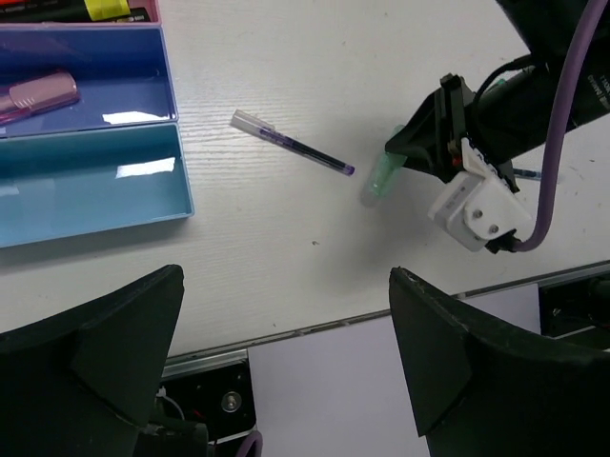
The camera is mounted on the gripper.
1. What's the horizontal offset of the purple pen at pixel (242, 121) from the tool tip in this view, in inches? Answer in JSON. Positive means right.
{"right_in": -2.0}
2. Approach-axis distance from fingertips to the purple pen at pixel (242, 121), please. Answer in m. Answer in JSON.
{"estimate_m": 0.241}
